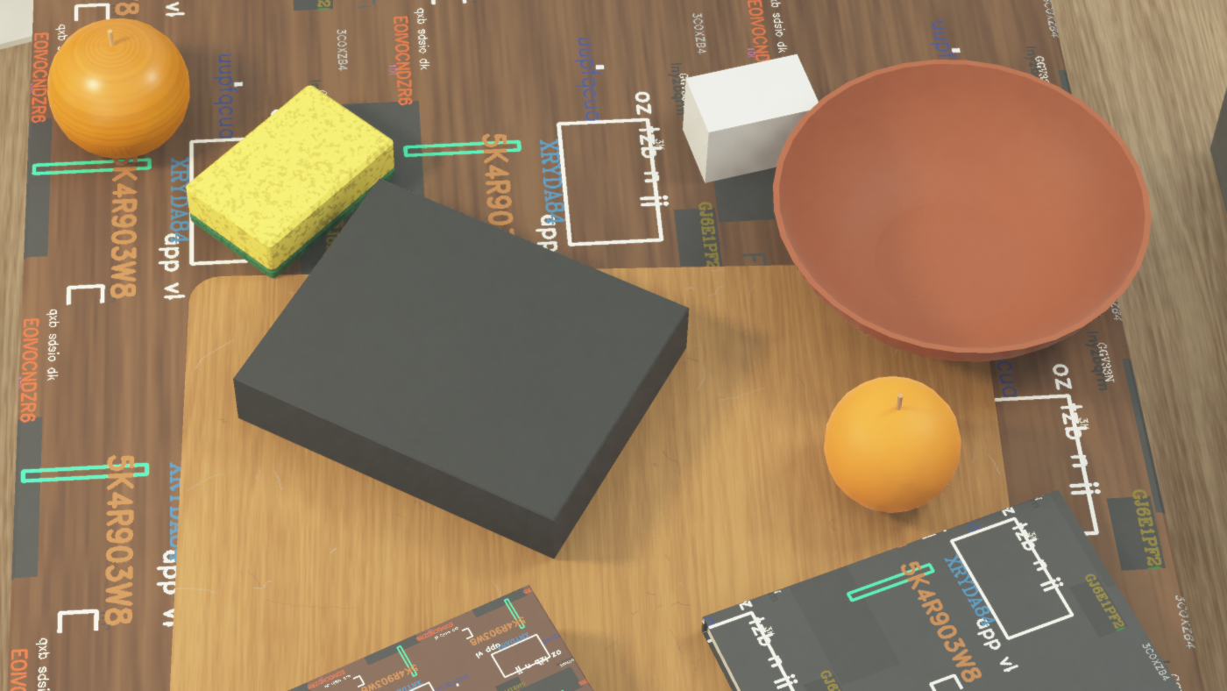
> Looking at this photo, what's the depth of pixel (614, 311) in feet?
approximately 5.0 feet
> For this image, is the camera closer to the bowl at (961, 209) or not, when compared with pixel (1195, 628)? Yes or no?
yes
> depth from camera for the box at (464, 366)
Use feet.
approximately 5.0 feet
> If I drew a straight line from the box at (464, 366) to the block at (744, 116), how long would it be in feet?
approximately 0.7 feet
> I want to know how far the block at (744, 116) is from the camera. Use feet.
approximately 5.3 feet
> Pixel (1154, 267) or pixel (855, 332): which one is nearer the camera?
pixel (855, 332)
